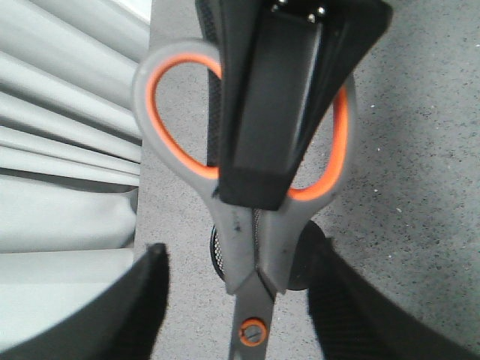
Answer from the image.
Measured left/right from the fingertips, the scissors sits 0.6cm to the right.
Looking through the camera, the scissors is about 12.2cm away.
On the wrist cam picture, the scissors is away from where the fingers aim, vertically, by 0.6cm up.
